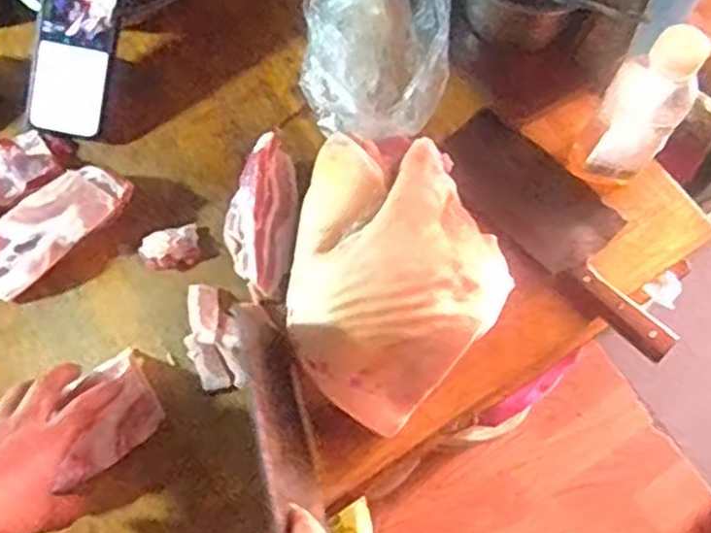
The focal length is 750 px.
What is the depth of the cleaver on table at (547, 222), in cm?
74.6
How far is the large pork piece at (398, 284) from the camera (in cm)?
67.8
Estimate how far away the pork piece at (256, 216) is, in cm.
73.2
